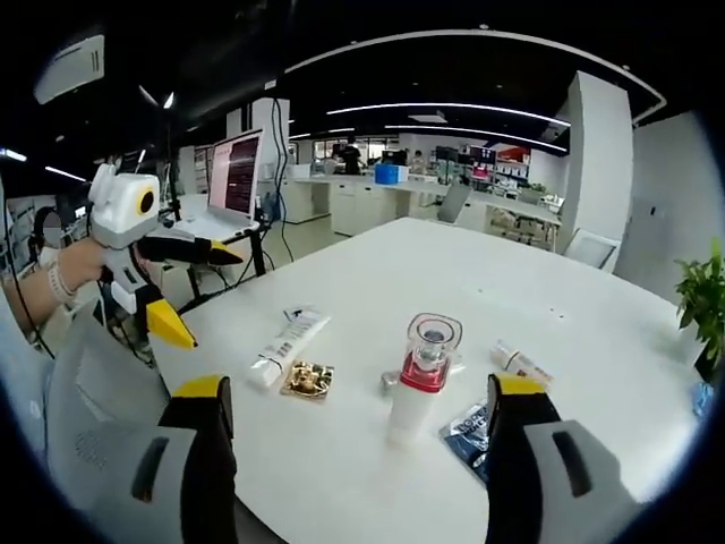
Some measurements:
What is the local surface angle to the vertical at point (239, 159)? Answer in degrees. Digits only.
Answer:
11
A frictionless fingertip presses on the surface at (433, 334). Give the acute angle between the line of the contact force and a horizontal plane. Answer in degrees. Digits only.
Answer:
77
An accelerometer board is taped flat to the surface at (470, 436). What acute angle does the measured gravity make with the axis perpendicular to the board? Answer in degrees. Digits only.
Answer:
3
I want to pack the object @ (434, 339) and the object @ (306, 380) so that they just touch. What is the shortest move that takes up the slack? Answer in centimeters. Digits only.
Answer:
9.7
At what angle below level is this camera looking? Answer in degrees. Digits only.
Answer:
26
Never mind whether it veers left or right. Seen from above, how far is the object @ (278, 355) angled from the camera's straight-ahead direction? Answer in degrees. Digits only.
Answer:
19
